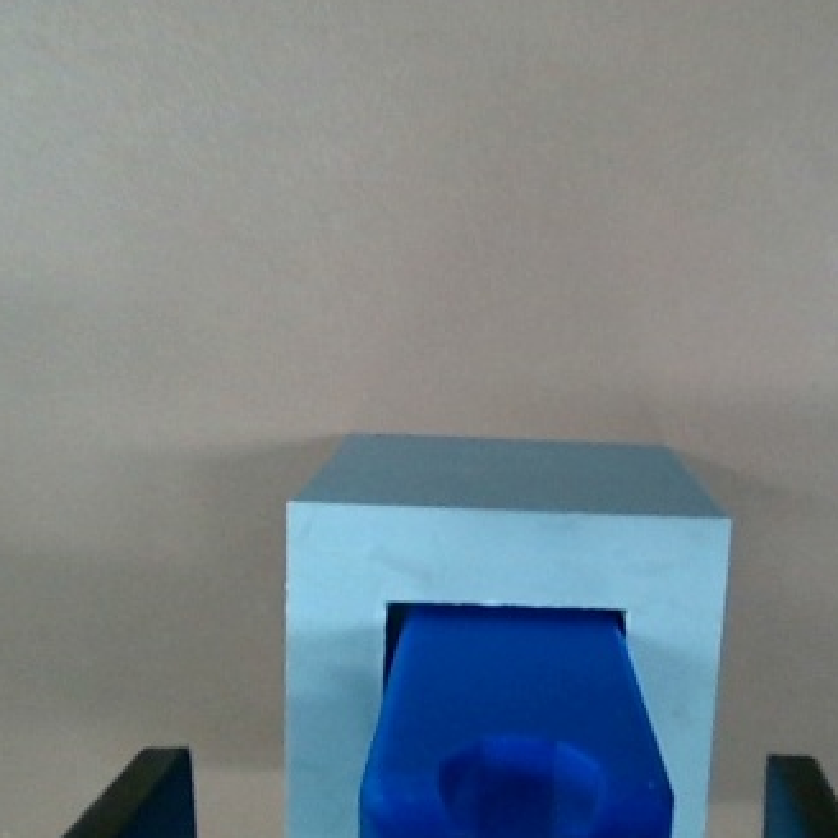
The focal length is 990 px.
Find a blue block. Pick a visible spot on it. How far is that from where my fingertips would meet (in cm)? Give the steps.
Where the fingertips would meet: pixel (496, 753), depth ≈ 15.5 cm
Blue block: pixel (514, 795), depth ≈ 15.3 cm
Forward = object depth − fingertip depth = 15.3 − 15.5 = -0.2 cm
Right of the fingertips ≈ 0.3 cm
Down from the fingertips ≈ 0.6 cm
Straight-line distance = √(forward² + right² + down²) = √((-0.2)² + 0.3² + 0.6²) = 0.7 cm
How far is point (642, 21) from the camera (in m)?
0.265
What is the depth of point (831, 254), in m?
0.278
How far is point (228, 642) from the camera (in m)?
0.283
